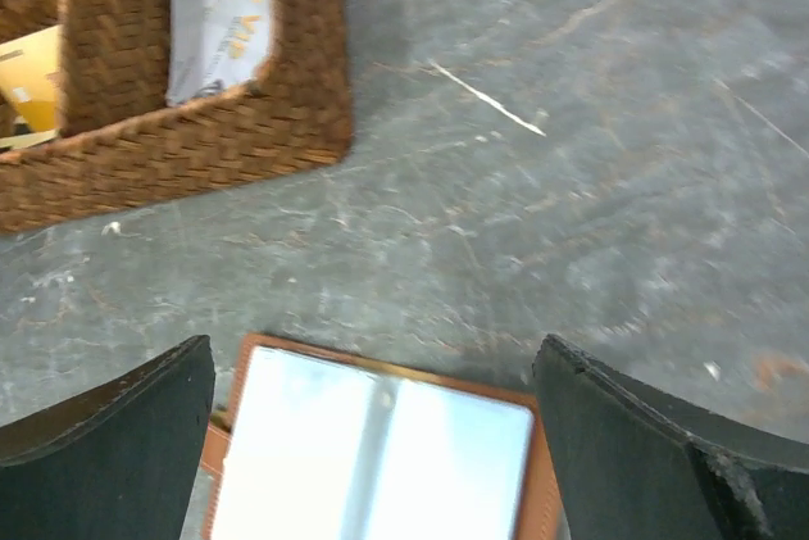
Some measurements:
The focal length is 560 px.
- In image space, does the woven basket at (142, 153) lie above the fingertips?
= yes
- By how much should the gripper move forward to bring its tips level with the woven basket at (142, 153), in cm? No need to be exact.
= 12
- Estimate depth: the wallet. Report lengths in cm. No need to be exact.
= 21
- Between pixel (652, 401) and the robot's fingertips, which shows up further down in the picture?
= pixel (652, 401)
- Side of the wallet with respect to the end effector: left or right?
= right
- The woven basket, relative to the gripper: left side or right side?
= left
